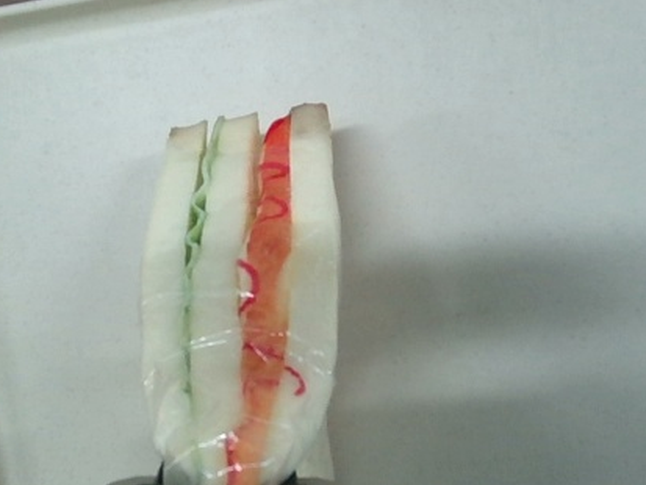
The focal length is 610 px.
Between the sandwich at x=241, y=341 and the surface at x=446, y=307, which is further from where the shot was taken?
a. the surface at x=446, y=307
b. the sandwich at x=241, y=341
a
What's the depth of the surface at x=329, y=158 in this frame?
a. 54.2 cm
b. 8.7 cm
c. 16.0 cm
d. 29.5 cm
c
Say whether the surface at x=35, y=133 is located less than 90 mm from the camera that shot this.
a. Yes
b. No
b
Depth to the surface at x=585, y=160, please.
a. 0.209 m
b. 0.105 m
a
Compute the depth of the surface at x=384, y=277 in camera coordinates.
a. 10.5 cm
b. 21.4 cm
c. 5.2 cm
b
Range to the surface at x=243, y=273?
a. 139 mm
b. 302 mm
a
